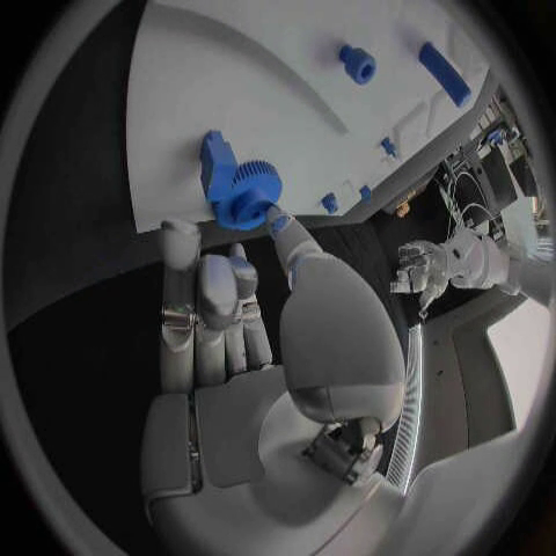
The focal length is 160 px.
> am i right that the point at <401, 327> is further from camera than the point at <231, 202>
Yep
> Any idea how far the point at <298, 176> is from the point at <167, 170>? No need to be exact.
Approximately 12 cm
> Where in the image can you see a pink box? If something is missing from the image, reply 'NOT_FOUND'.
NOT_FOUND
